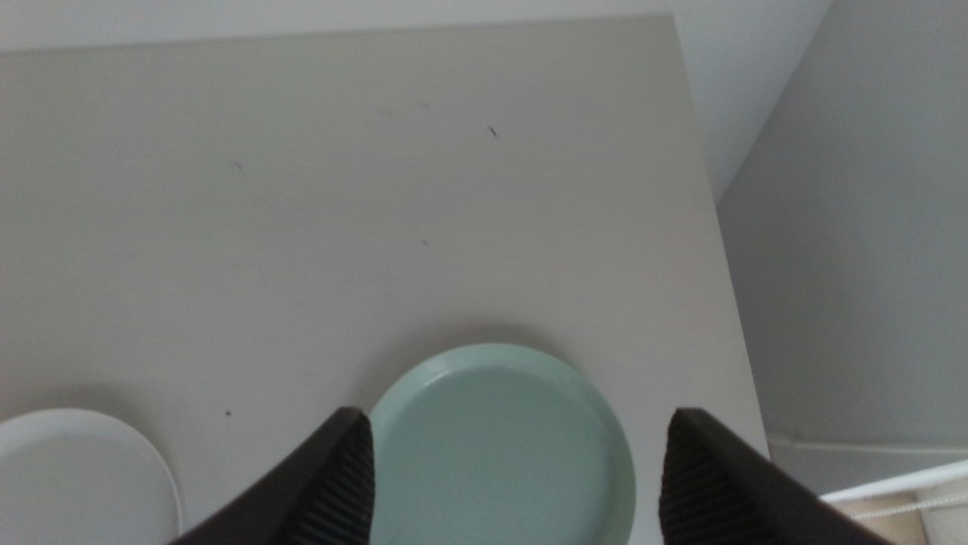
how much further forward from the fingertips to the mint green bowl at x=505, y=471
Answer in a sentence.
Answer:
Along the gripper's pointing direction, the mint green bowl lies ahead of the fingertips by 289 mm.
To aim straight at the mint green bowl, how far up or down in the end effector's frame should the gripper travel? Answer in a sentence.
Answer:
Viewed through the wrist-mounted camera, the mint green bowl is displaced vertically from the gripper's boresight by 218 mm down.
